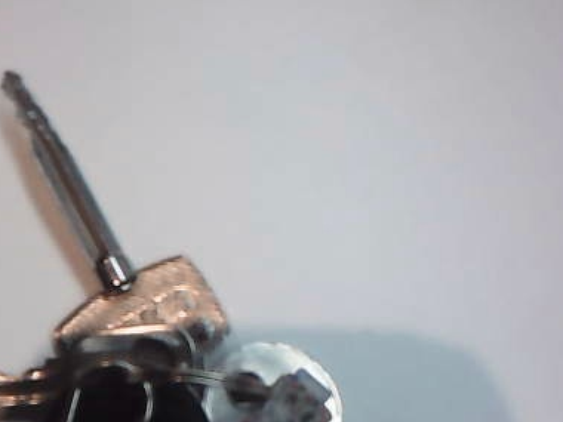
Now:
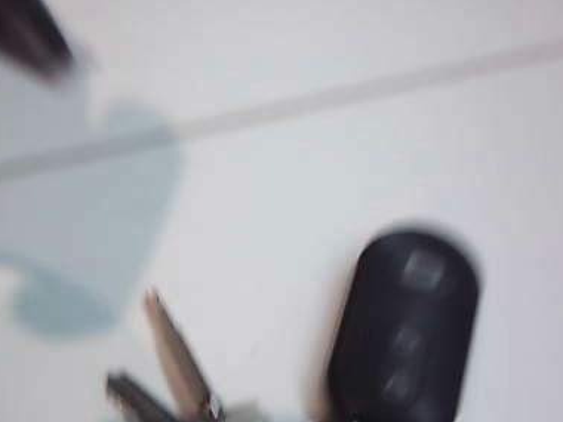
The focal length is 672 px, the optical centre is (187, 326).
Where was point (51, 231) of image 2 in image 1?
out of view
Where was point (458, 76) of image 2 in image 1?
out of view
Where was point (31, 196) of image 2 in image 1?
out of view
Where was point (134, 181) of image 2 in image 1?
out of view
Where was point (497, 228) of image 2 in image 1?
out of view
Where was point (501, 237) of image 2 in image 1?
out of view
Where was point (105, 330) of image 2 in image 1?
out of view
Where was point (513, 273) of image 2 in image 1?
out of view
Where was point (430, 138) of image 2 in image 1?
out of view
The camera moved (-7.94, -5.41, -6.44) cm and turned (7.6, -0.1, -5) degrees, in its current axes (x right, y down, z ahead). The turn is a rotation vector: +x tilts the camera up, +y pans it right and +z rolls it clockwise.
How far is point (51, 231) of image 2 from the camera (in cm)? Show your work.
Same point in image 1: out of view, so can't triangulate
Depth by eye ≈ 20.9 cm
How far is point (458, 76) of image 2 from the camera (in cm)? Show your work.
Same point in image 1: out of view, so can't triangulate
Depth by eye ≈ 23.6 cm
